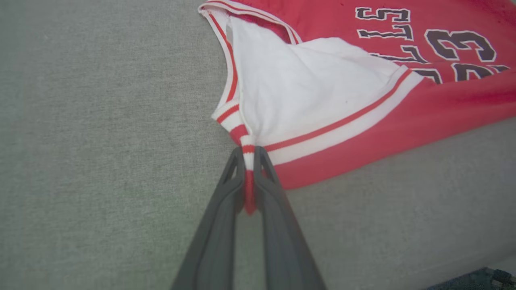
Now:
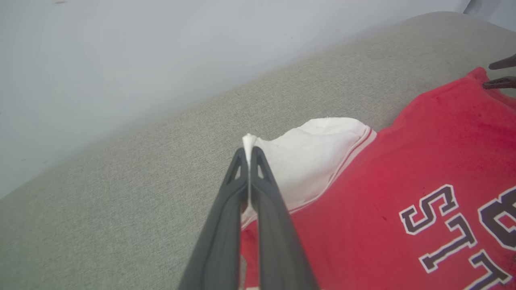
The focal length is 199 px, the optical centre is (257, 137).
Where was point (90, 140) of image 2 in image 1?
out of view
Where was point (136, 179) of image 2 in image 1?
out of view
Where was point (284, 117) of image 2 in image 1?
out of view
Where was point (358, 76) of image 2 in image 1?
out of view
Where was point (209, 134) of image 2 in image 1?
out of view
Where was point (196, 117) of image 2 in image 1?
out of view
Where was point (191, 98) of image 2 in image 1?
out of view
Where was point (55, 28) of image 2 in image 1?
out of view
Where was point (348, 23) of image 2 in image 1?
out of view
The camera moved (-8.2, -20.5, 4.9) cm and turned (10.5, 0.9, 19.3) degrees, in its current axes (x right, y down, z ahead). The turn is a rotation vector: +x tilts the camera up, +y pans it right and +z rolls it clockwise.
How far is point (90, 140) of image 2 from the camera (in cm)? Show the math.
Match in image 1: out of view, so can't triangulate
Estimated depth ≈ 44.8 cm
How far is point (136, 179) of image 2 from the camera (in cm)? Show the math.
Match in image 1: out of view, so can't triangulate
Estimated depth ≈ 25.6 cm
